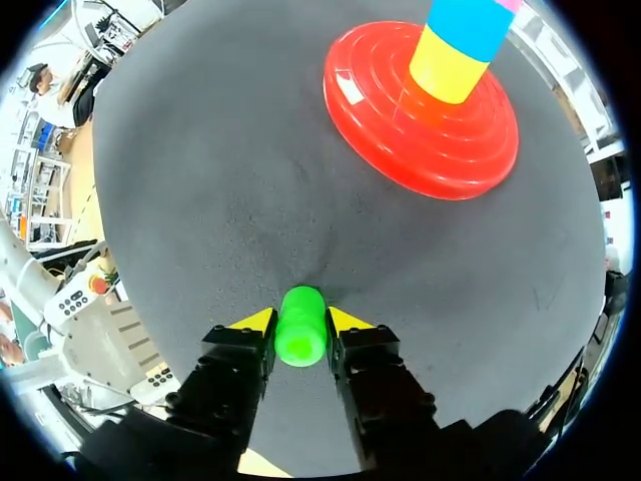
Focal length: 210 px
Does the green cylinder at [300, 337] sit beyond the 200 millimetres mark from the camera?
No
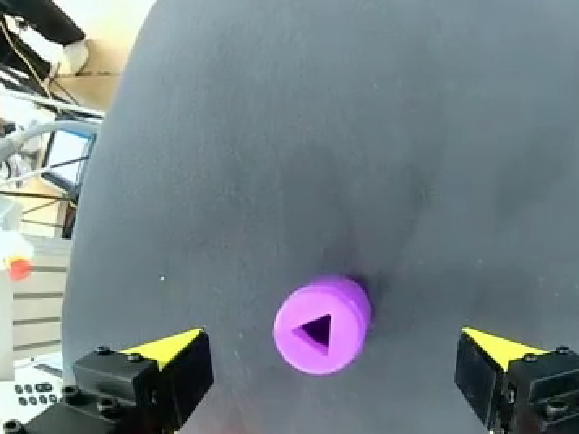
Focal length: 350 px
Does the purple cylinder at [320, 326] sit beyond the 70 millimetres mark from the camera?
Yes
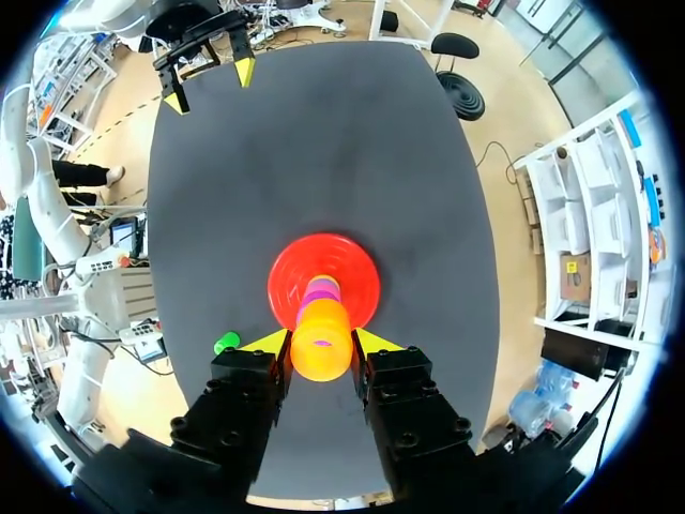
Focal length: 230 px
Does the orange cylinder at [321, 345] sit beyond the 70 millimetres mark from the camera?
Yes
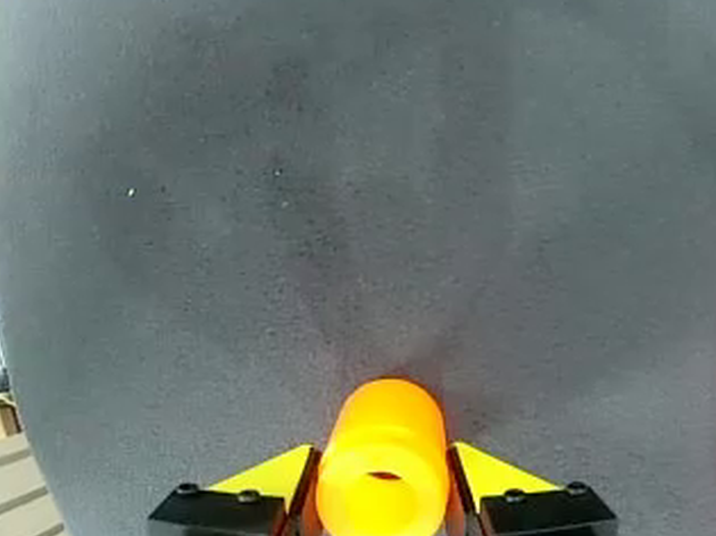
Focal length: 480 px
Does pixel [119, 521] sit beyond the 300 millimetres mark from the camera?
No
